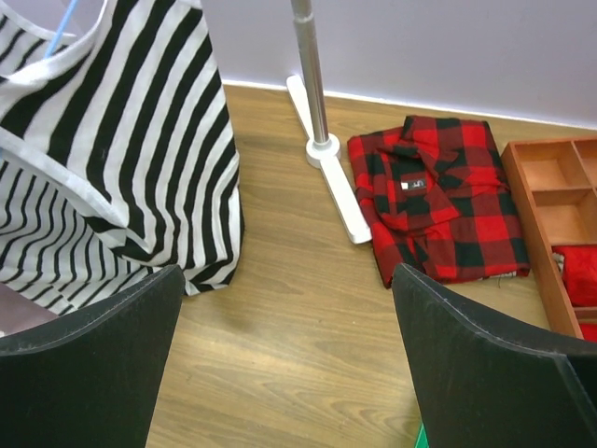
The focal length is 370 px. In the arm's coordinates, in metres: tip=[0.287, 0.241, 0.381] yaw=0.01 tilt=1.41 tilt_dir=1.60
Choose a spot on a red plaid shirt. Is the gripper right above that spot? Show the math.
Red plaid shirt: at (434, 198)
Going straight down, the gripper lands at: (335, 389)
Offset right in the image ~ 0.160 m
Offset up in the image ~ 0.247 m
Image right, in the arm's axes = (cos(yaw), sin(yaw)) = (cos(0.01), sin(0.01)) = (1.000, 0.010)
Image up, in the arm's axes = (-sin(yaw), cos(yaw)) = (-0.010, 1.000)
Move = offset right * image right + offset up * image up = 0.160 * (1.000, 0.010) + 0.247 * (-0.010, 1.000) = (0.158, 0.249) m
Goal = tip + move = (0.287, 0.241) + (0.158, 0.249) = (0.445, 0.490) m
Length of the move = sqrt(0.158**2 + 0.249**2) = 0.295 m
Lined up (within 0.02 m)? 0.295 >= 0.02, so no
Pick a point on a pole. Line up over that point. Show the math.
Pole: at (305, 35)
Going straight down, the gripper lands at: (335, 389)
Offset right in the image ~ -0.001 m
Offset up in the image ~ 0.348 m
Image right, in the arm's axes = (cos(yaw), sin(yaw)) = (cos(0.01), sin(0.01)) = (1.000, 0.010)
Image up, in the arm's axes = (-sin(yaw), cos(yaw)) = (-0.010, 1.000)
Move = offset right * image right + offset up * image up = -0.001 * (1.000, 0.010) + 0.348 * (-0.010, 1.000) = (-0.004, 0.348) m
Goal = tip + move = (0.287, 0.241) + (-0.004, 0.348) = (0.283, 0.589) m
Length of the move = sqrt((-0.004)**2 + 0.348**2) = 0.348 m
Lined up before the move (within 0.02 m)? 0.348 >= 0.02, so no
